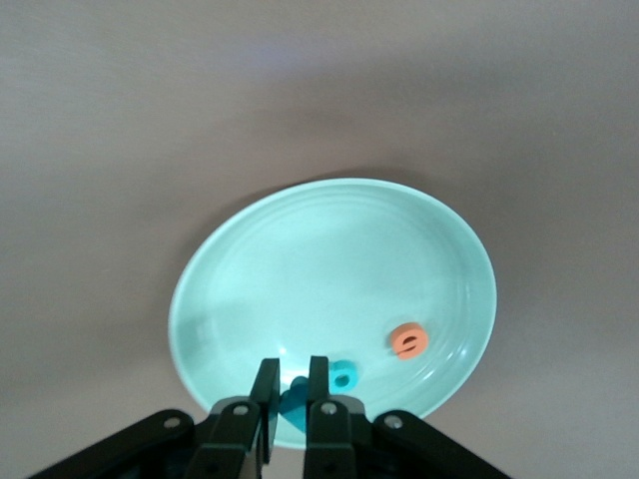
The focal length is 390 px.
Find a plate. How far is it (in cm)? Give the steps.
Pixel: (320, 268)
Edges: (176, 288), (495, 305)
Size in pixels = √((495 - 176)² + (305 - 288)²) = 319 px
Real size ≈ 19.0 cm
Distance = focal length × real size / size in pixels = 390 × 19.0 / 319 = 23.2 cm
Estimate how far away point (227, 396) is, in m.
0.263
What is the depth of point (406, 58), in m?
0.198
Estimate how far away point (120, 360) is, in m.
0.255
